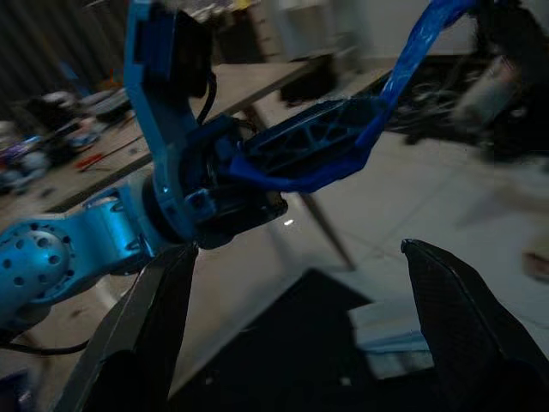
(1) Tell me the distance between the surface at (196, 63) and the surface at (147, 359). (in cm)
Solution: around 17.1 cm
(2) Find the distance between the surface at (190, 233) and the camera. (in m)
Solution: around 0.185 m
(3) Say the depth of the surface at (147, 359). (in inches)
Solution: around 2.8 in
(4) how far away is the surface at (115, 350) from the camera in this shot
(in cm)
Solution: around 6.5 cm
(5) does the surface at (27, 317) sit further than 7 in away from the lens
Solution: yes
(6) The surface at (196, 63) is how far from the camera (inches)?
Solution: around 7.9 in
